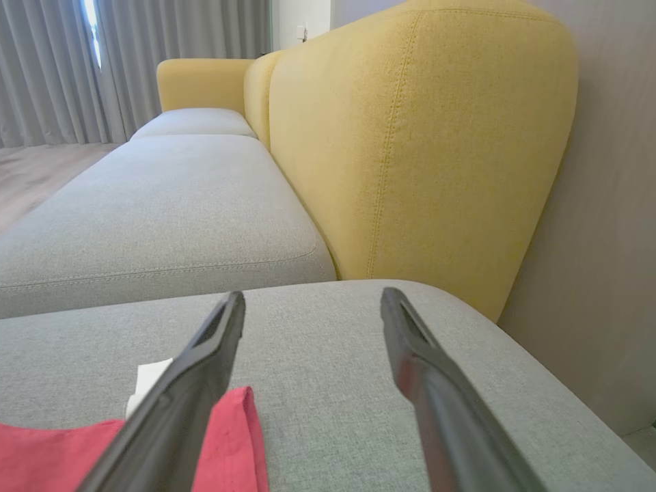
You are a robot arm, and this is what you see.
Q1. Depth estimate for the spot at (424, 403), please. I need it in inches. Roughly is fine. Number only.
A1. 3

Q2. Report the depth value at the red hem located at (8, 451). I need it in inches. Roughly is fine. Number only.
A2. 6

Q3. How far away does the yellow backrest located at (417, 137) sit from the point where this was shot? I need it in inches. Roughly is fine. Number only.
A3. 17

Q4. The spot at (33, 184) is it farther from camera than the spot at (378, 411)?
A4. Yes.

Q5. Let me check the distance from the yellow backrest located at (417, 137) to the red hem located at (8, 451). I need it in inches. Roughly is fine. Number only.
A5. 18

Q6. Depth estimate for the spot at (80, 186), please. I need it in inches. Roughly is fine. Number only.
A6. 27

Q7. How far back from the lens is the spot at (362, 308)? I need it in inches. Roughly is fine. Number only.
A7. 13

